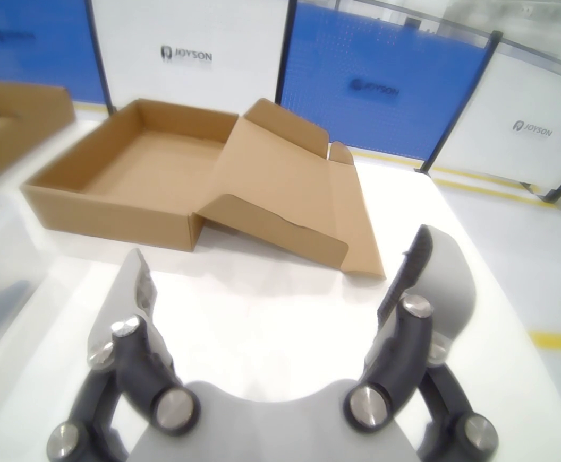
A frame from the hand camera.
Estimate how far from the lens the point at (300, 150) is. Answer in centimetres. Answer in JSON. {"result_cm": 53.8}
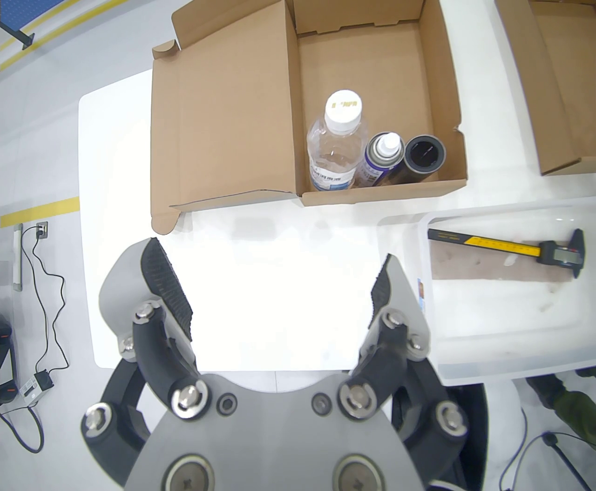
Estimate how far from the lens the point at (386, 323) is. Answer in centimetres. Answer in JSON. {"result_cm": 8.6}
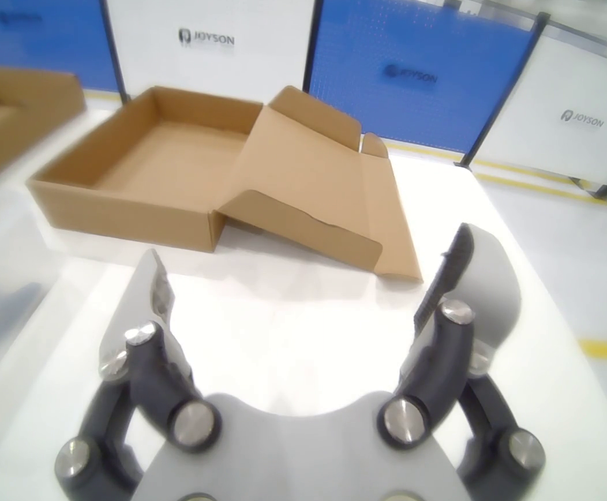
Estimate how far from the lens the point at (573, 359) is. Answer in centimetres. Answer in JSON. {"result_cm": 31.0}
